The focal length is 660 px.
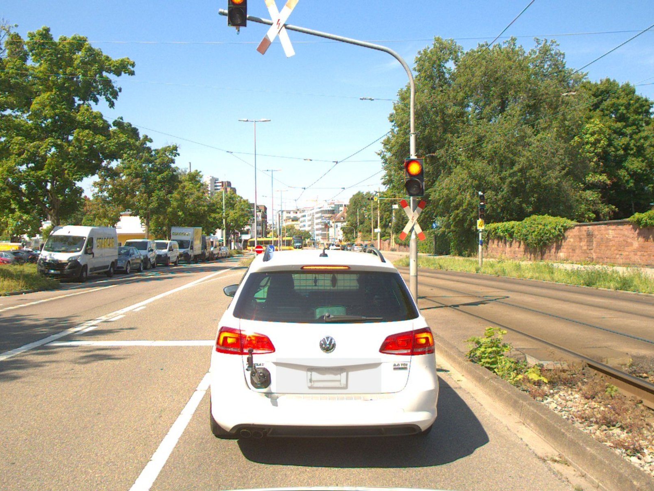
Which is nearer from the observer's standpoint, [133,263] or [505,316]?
[505,316]

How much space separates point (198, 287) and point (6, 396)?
1667 centimetres

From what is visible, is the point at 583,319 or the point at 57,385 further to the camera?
the point at 583,319

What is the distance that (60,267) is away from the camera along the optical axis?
96.0 feet

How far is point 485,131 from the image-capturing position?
54.1 metres

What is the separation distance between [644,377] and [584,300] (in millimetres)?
8631

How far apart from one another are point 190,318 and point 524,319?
21.1 ft

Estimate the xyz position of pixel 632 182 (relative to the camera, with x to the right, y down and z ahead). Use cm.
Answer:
(3556, -698, 7772)

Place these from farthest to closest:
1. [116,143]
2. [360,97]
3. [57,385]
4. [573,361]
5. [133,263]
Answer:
1. [133,263]
2. [116,143]
3. [360,97]
4. [573,361]
5. [57,385]

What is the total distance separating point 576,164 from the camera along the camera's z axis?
5800 centimetres

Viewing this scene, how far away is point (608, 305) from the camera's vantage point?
1420 cm

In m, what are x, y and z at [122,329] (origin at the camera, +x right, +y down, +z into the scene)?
(-3.62, 1.42, 11.59)

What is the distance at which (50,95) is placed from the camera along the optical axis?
31225 mm

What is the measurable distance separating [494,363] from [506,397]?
1132 millimetres

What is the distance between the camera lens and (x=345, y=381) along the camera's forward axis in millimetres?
4626

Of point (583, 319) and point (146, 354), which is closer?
point (146, 354)

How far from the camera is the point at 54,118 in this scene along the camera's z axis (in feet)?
110

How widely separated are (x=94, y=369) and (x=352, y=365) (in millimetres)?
4657

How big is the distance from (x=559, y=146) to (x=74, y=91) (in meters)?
36.4

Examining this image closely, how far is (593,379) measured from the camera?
23.5 feet

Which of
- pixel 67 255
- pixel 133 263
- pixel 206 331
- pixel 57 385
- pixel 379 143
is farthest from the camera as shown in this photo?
pixel 379 143

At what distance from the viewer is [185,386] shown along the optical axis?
7.00 m

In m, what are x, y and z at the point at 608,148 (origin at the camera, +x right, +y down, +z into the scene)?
(31.60, -10.41, 74.92)
